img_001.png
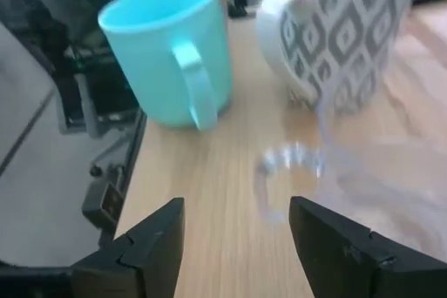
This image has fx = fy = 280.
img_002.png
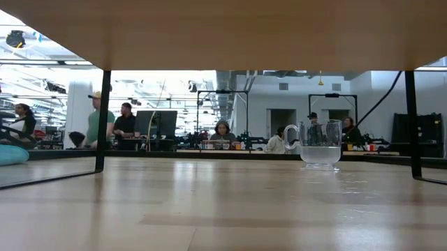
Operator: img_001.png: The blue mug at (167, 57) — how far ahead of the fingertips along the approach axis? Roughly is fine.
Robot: 4 inches.
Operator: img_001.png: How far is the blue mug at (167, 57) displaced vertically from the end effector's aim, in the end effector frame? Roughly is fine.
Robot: Nudge it 2 inches up.
